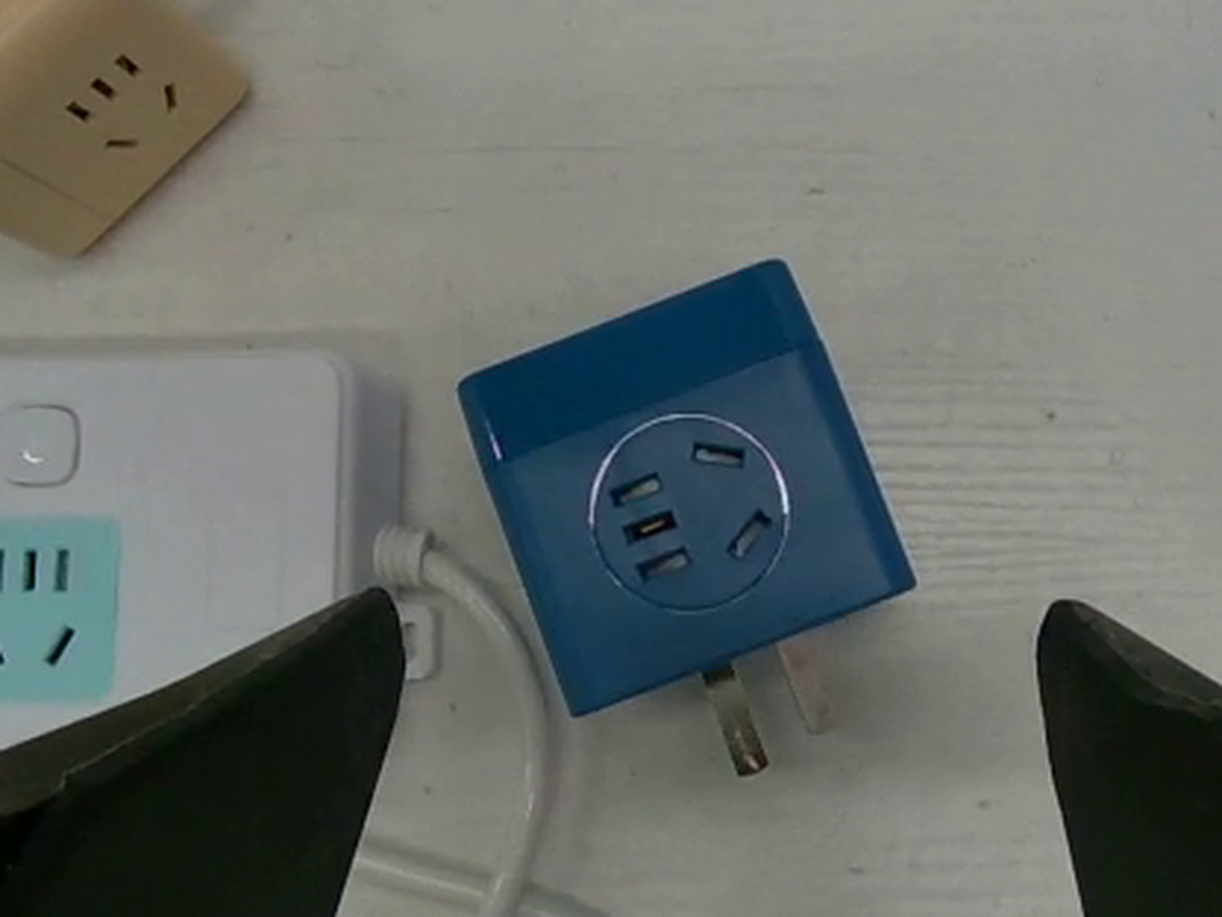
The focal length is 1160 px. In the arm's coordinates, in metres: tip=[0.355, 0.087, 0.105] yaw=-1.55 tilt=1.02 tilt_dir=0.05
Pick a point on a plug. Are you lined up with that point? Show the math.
Plug: pixel (688, 498)
Where the gripper would land if lowered straight down: (734, 632)
Offset right in the picture: about -0.008 m
Offset up in the picture: about 0.021 m
Picture right, in the arm's axes = (cos(yaw), sin(yaw)) = (cos(-1.55), sin(-1.55)) = (0.021, -1.000)
Picture up, in the arm's axes = (-sin(yaw), cos(yaw)) = (1.000, 0.021)
Move = offset right * picture right + offset up * picture up = -0.008 * (0.021, -1.000) + 0.021 * (1.000, 0.021) = (0.021, 0.008) m
New position = tip + move = (0.355, 0.087) + (0.021, 0.008) = (0.376, 0.095) m
Length of the move = sqrt(0.021^2 + 0.008^2) = 0.022 m
Lined up (within 0.02 m)? 0.022 >= 0.02, so no
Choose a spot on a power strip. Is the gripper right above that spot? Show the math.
Power strip: pixel (63, 527)
Where the gripper would land if lowered straight down: (734, 632)
Offset right in the picture: about -0.130 m
Offset up in the picture: about 0.018 m
Picture right, in the arm's axes = (cos(yaw), sin(yaw)) = (cos(-1.55), sin(-1.55)) = (0.021, -1.000)
Picture up, in the arm's axes = (-sin(yaw), cos(yaw)) = (1.000, 0.021)
Move = offset right * picture right + offset up * picture up = -0.130 * (0.021, -1.000) + 0.018 * (1.000, 0.021) = (0.015, 0.130) m
New position = tip + move = (0.355, 0.087) + (0.015, 0.130) = (0.370, 0.217) m
Length of the move = sqrt(0.015^2 + 0.130^2) = 0.131 m
Lined up (within 0.02 m)? 0.131 >= 0.02, so no
